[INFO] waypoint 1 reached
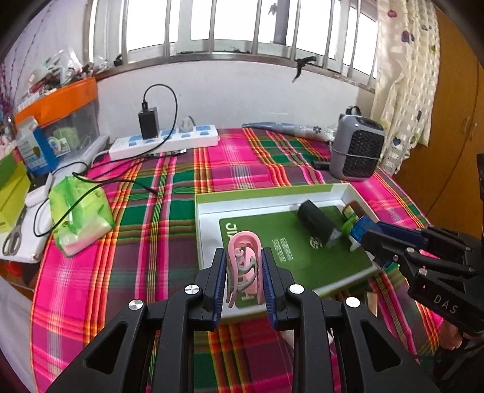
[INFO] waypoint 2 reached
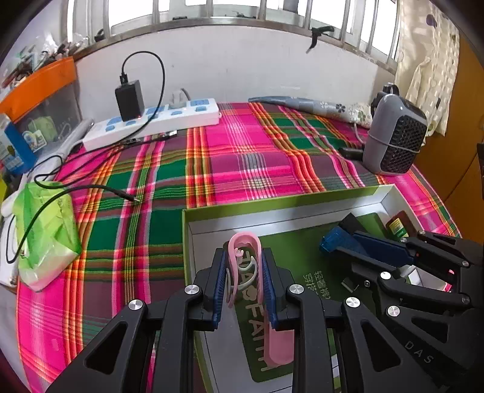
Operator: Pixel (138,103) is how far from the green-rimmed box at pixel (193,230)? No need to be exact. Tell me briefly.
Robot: roughly 247 mm
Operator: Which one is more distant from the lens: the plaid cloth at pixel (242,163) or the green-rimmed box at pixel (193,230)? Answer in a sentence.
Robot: The plaid cloth is the farther one.
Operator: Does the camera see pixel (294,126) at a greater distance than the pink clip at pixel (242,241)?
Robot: Yep
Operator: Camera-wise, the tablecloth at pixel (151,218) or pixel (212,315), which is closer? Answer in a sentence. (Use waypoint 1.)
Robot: It's pixel (212,315).
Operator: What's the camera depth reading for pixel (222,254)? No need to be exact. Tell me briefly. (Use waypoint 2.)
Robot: Depth: 109 mm.
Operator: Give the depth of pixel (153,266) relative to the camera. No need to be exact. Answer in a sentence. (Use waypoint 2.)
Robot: It's about 136 mm away.
